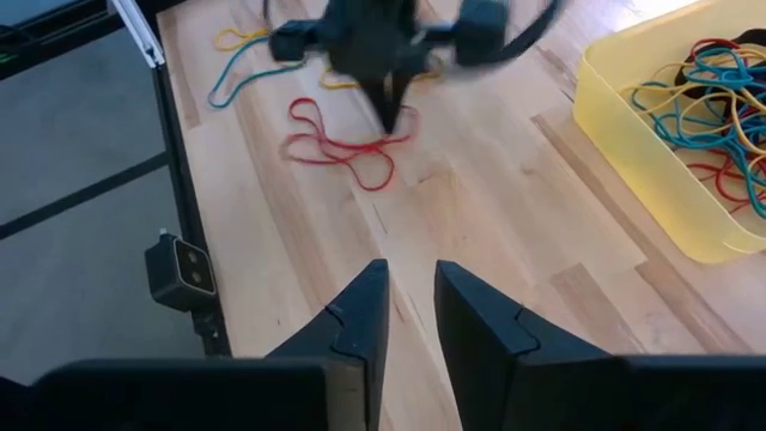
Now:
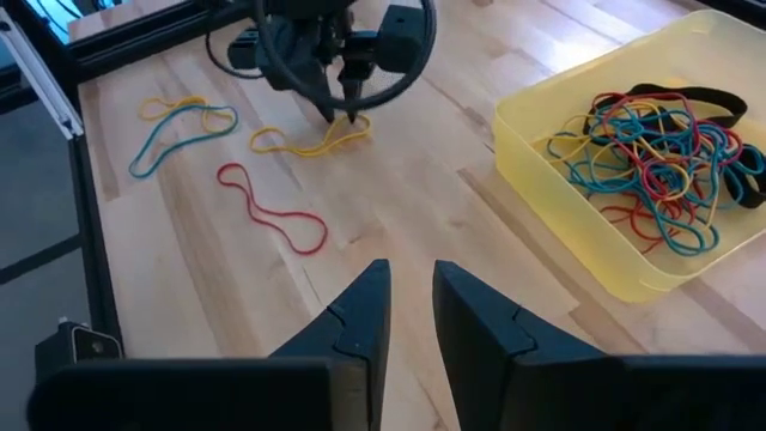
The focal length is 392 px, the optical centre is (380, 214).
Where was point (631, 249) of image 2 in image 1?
[719, 208]
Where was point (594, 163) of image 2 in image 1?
[683, 117]
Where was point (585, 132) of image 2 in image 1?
[678, 82]
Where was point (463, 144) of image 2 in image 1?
[540, 89]
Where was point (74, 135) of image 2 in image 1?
[157, 64]
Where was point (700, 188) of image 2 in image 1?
out of view
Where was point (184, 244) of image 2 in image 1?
[261, 173]
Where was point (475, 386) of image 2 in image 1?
on the gripper
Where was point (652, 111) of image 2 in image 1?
[763, 61]
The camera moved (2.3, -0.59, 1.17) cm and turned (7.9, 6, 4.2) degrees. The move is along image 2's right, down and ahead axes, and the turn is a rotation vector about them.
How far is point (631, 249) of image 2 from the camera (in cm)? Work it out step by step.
Match in image 1: (719, 208)
Lens distortion: small
Corrected for the turn = (719, 208) rotated by (-7.9, -6, -4.2) degrees = (655, 239)
Disparity in x = 655 - 631 = 24 px
Pixels from centre = 655 - 380 = 275 px
Depth = (focal length · move right - pixels from centre · move ahead) / disparity = (392 · 2.3 - 275 · 1.17) / 24 = (901.6 - 321.75) / 24 = 579.85 / 24 = 24.2 cm
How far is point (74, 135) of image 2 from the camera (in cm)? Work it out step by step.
Match in image 1: (157, 64)
Lens distortion: small
Corrected for the turn = (157, 64) rotated by (-7.9, -6, -4.2) degrees = (101, 134)
Disparity in x = 101 - 74 = 27 px
Pixels from centre = 101 - 380 = -279 px
Depth = (focal length · move right - pixels from centre · move ahead) / disparity = (392 · 2.3 - (-279) · 1.17) / 27 = (901.6 - (-326.43)) / 27 = 1228.03 / 27 = 45.5 cm
